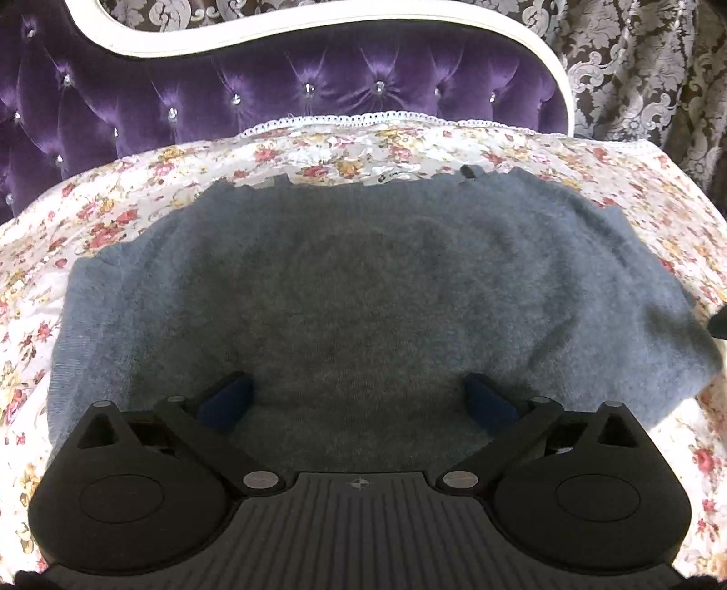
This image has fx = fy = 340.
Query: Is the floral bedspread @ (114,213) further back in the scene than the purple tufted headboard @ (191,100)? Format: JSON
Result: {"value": false}
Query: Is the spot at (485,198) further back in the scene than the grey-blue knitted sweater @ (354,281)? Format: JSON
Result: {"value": true}
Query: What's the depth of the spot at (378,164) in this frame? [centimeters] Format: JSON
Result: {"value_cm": 29.0}
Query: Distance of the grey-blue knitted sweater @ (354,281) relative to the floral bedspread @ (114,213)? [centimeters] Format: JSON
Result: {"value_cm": 24.6}
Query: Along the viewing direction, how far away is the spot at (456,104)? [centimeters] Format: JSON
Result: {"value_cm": 41.1}
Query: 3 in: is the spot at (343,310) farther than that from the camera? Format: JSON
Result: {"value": true}
